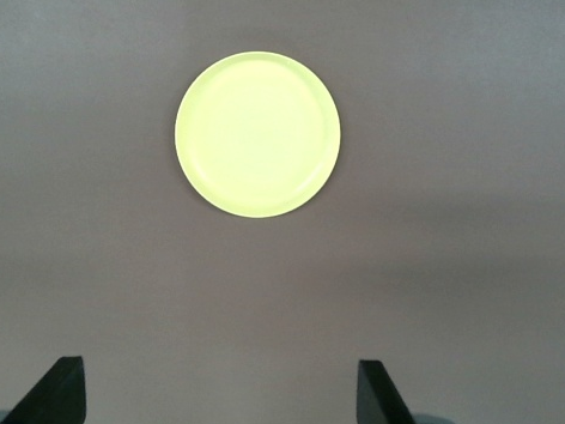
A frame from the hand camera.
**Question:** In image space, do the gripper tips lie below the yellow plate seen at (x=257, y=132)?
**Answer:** yes

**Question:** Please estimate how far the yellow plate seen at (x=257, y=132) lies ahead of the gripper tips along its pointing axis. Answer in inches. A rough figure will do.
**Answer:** 15

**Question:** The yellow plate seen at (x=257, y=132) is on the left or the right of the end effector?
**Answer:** right

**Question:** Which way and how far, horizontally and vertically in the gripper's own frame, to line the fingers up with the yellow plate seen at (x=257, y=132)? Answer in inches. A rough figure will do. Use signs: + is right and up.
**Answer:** [1, 4]

